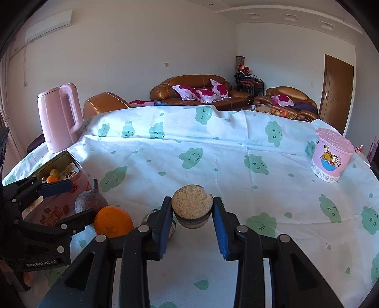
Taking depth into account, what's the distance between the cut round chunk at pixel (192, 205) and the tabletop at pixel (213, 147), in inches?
Just about 9 inches.

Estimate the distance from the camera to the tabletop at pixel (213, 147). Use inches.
12 inches or so.

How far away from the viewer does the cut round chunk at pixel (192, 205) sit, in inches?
About 4 inches.

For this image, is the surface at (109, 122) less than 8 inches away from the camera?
nope

